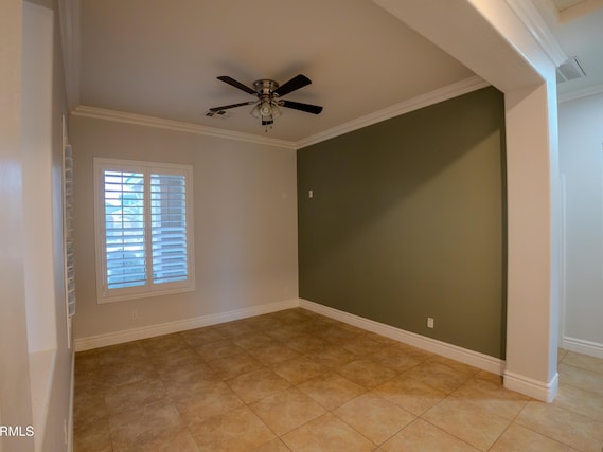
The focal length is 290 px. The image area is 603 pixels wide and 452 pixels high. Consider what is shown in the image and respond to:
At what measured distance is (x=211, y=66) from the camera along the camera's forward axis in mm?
2536

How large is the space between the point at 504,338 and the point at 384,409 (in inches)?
53.9

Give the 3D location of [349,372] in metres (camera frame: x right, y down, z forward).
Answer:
(0.46, 1.43, 2.88)

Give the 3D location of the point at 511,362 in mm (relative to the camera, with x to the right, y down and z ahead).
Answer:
(1800, 1175, 2549)

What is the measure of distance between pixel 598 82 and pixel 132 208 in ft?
16.9

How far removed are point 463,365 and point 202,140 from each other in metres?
4.17

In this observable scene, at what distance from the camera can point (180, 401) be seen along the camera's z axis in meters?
2.42

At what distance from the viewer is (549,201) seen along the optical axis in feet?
7.58

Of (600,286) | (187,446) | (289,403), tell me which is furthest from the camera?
(600,286)

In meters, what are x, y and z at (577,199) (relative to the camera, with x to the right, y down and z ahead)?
(2.92, -0.28, 3.16)

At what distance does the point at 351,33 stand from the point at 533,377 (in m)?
3.07

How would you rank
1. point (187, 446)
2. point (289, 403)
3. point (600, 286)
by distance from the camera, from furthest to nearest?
1. point (600, 286)
2. point (289, 403)
3. point (187, 446)

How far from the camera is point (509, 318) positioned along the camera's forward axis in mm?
2561

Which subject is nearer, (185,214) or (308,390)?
(308,390)

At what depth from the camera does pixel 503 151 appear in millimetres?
2709

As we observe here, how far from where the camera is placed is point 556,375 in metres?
2.52

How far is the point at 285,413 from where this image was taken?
2.27 m

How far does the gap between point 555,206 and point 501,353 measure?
140 cm

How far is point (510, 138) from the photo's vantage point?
2.50 meters

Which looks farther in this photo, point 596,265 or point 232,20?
point 596,265

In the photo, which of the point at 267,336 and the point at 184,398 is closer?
the point at 184,398

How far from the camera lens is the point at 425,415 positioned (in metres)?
2.23

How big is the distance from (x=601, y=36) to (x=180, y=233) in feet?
14.7
